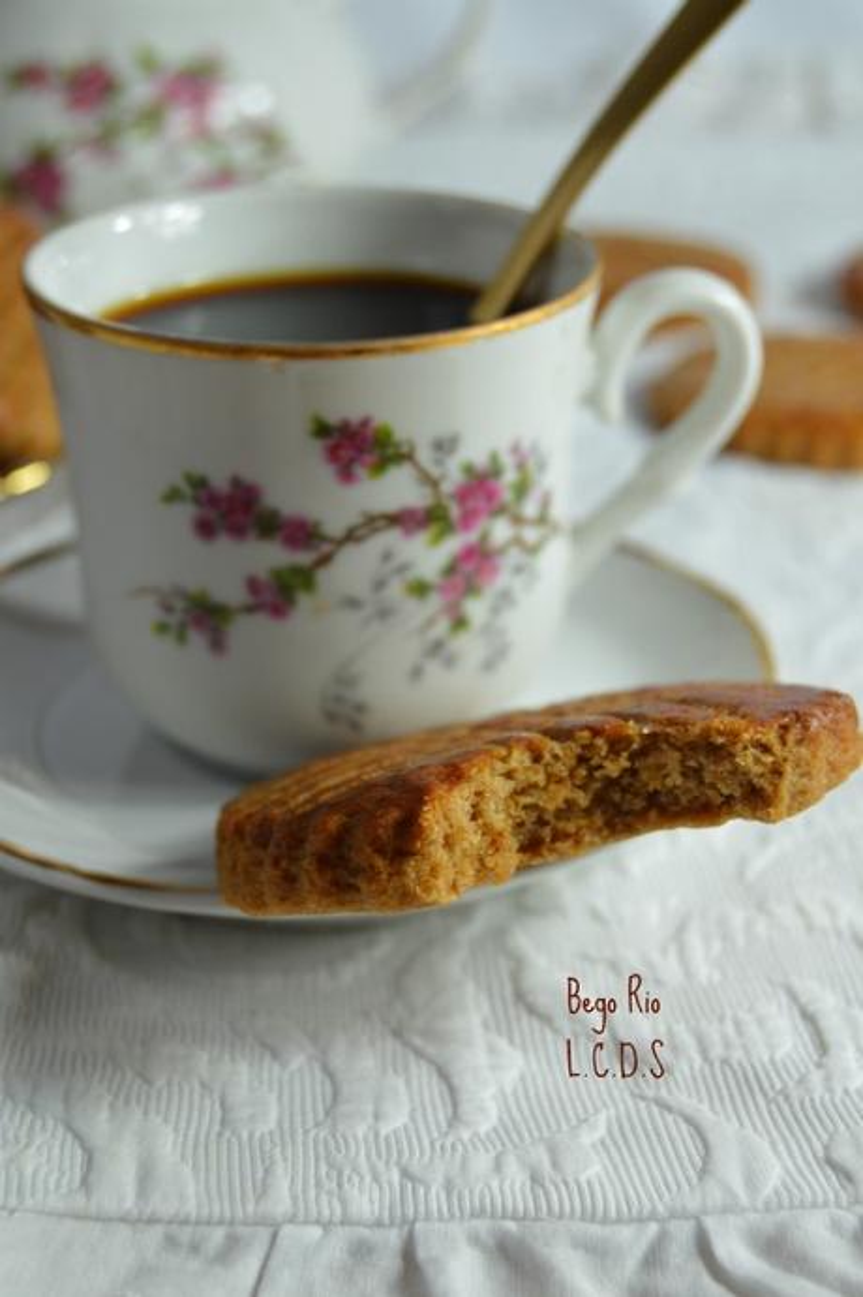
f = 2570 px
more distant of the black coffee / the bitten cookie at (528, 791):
black coffee
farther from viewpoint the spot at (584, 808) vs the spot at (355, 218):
spot at (355, 218)
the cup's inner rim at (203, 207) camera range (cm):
32
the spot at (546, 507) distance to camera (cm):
30
